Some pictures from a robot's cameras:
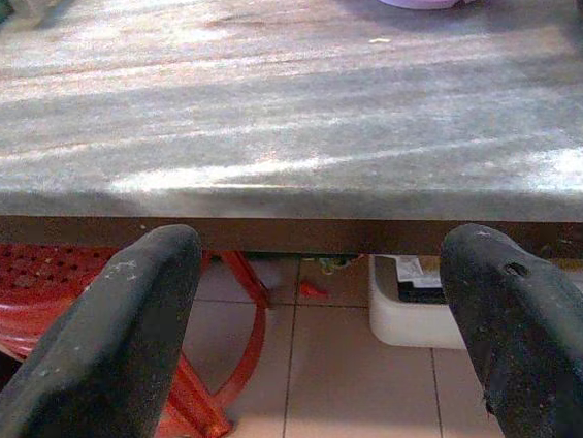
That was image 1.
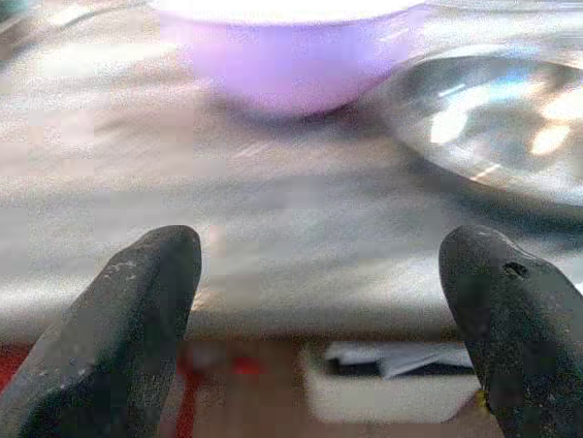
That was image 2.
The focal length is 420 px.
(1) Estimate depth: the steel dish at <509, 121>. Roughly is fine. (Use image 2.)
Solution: Around 22 centimetres.
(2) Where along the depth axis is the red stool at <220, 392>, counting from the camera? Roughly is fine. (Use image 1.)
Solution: Around 76 centimetres.
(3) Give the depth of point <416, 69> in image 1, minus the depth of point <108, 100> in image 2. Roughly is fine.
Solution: -8 centimetres.
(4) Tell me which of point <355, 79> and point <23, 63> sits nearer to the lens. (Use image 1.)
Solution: Point <355, 79>.
